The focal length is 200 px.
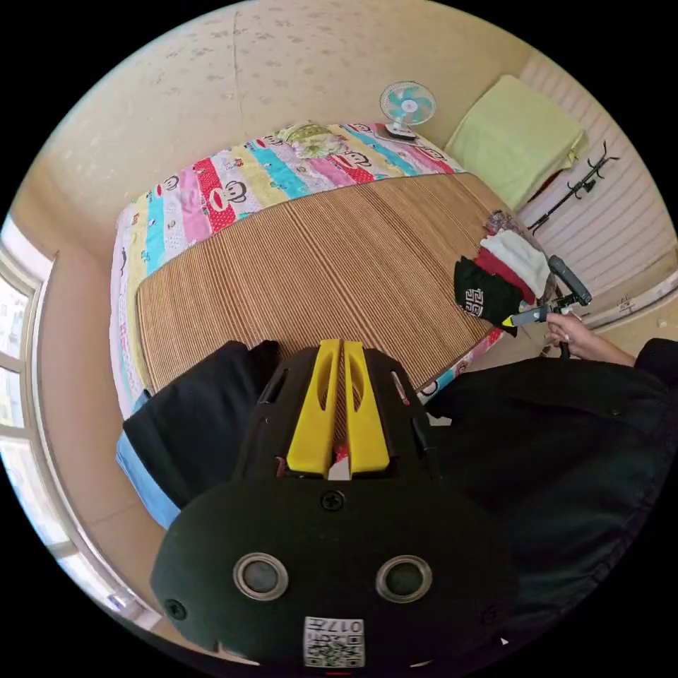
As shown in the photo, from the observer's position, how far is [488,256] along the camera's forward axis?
0.694 metres

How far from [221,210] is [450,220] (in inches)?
41.36

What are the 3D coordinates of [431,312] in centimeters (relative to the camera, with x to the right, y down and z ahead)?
(32.7, -12.2, 67.3)

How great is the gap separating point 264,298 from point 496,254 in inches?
38.68

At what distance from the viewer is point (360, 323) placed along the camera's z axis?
63.6cm

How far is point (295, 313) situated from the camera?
61.6 centimetres

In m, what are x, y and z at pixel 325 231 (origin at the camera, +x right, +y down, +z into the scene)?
(-0.059, -0.433, 0.680)

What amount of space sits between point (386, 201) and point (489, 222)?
1.952ft

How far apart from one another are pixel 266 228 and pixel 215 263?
23.3 centimetres

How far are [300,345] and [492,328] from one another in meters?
0.759

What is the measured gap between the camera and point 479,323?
68.3 cm

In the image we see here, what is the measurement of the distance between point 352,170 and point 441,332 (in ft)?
2.919

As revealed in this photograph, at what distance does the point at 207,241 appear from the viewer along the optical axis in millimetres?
623

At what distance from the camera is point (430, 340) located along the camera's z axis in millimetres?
655

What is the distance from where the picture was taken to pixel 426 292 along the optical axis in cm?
68.3

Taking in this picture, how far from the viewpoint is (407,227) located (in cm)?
72.6

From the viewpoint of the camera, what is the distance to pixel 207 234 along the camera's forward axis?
0.626 meters

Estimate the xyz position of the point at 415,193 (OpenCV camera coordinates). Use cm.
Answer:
(36.6, -75.0, 77.4)
